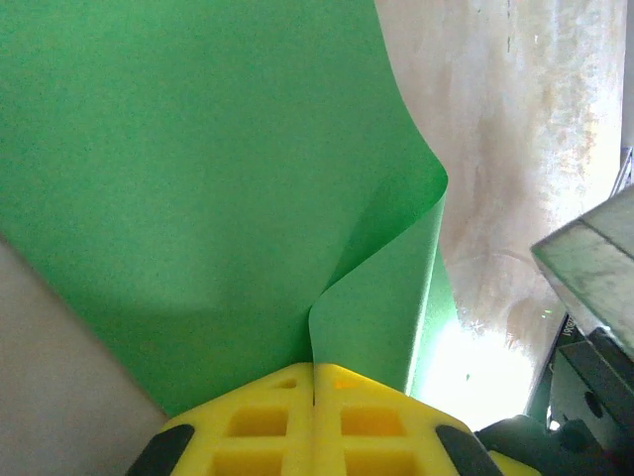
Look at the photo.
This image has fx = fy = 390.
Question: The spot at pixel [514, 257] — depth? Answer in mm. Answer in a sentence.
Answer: The estimated depth of the spot at pixel [514, 257] from the camera is 206 mm.

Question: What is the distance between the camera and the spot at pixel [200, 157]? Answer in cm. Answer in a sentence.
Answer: The distance from the camera to the spot at pixel [200, 157] is 7.1 cm.

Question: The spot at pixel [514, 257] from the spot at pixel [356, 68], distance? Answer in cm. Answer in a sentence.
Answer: The distance of the spot at pixel [514, 257] from the spot at pixel [356, 68] is about 15.4 cm.

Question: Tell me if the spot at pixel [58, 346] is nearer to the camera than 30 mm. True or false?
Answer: false

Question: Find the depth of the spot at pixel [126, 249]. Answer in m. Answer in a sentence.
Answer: The estimated depth of the spot at pixel [126, 249] from the camera is 0.064 m.

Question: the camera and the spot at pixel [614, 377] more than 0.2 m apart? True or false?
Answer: false

